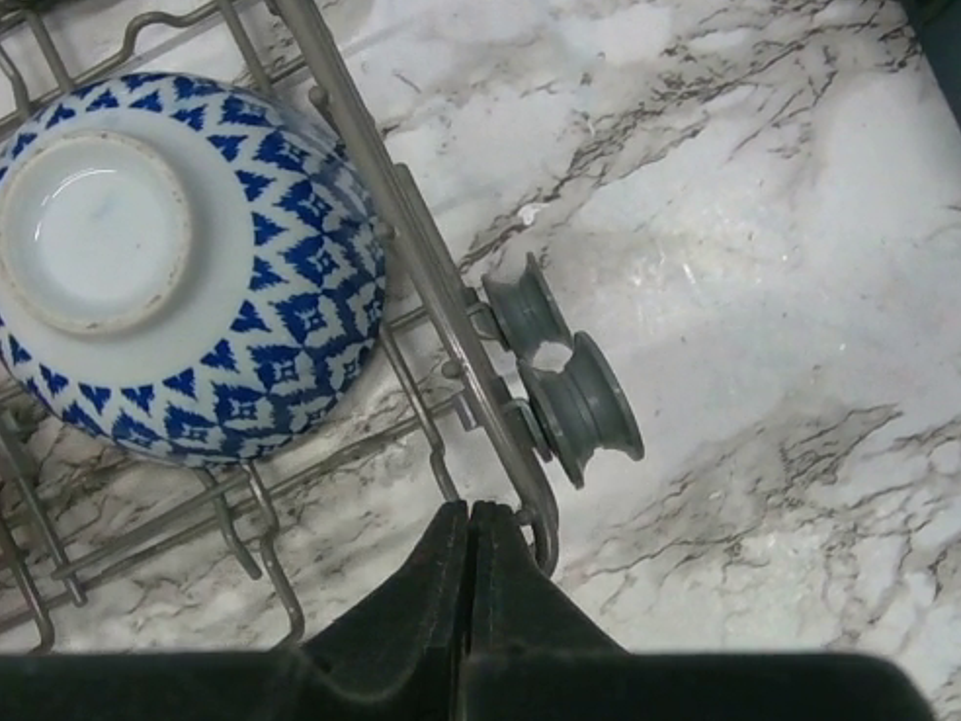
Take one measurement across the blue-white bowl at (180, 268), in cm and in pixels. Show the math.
Real span ≈ 9.7 cm
Edges: (107, 438), (249, 93)
Span in the image = √((249 − 107)² + (438 − 93)²) = 373 px
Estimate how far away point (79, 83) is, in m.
0.244
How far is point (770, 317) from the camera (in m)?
0.239
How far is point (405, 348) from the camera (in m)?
0.245
